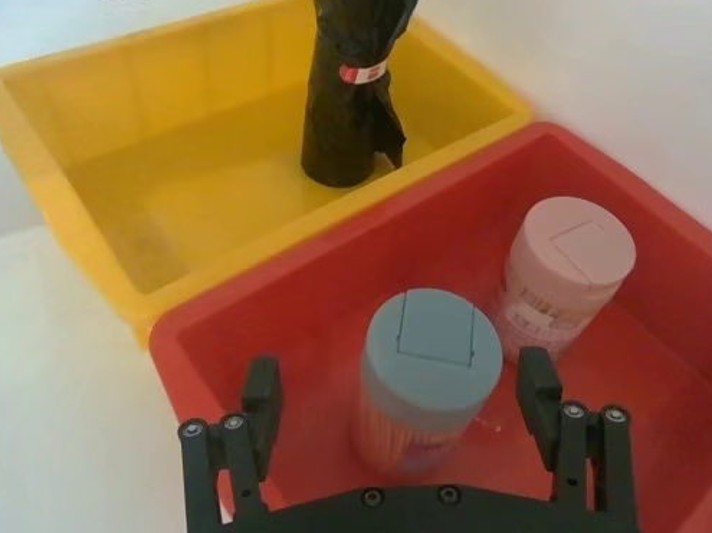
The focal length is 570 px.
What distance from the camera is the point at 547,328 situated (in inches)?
9.96

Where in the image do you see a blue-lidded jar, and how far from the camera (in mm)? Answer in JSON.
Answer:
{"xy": [430, 368], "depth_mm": 194}

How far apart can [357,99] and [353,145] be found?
31 mm

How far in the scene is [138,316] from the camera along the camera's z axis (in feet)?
0.697

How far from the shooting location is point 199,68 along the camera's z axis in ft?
1.133

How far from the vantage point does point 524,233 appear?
0.238m

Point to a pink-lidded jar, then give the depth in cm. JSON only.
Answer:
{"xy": [566, 260], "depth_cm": 23.0}

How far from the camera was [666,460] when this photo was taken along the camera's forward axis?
0.264m

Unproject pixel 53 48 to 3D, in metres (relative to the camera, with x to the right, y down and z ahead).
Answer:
(-0.211, -0.153, 0.394)

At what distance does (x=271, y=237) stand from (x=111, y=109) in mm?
161

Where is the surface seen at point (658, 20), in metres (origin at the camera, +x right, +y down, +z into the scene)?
(0.137, -0.112, 0.246)

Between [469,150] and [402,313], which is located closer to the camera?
[402,313]

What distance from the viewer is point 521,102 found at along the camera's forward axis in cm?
31.4

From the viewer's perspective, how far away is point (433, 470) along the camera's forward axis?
0.249 meters

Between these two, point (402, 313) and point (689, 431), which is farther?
point (689, 431)

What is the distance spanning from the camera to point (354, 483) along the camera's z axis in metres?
0.250

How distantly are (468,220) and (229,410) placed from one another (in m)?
0.156

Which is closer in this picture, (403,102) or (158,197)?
(158,197)

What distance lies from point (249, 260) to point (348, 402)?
0.284 ft
